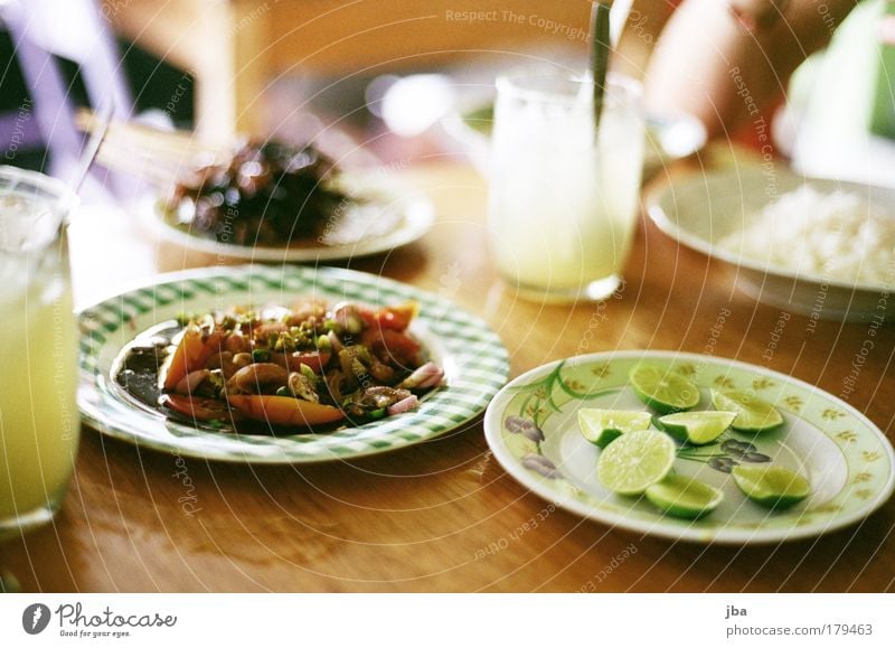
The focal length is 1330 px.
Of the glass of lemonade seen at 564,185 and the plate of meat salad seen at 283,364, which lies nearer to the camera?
The plate of meat salad.
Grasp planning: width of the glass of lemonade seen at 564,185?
Around 0.091m.
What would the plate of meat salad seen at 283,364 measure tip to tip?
Around 0.218m.
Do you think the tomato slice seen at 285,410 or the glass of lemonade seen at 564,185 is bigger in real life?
The glass of lemonade.
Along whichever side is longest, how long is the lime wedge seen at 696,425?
Around 0.037m.
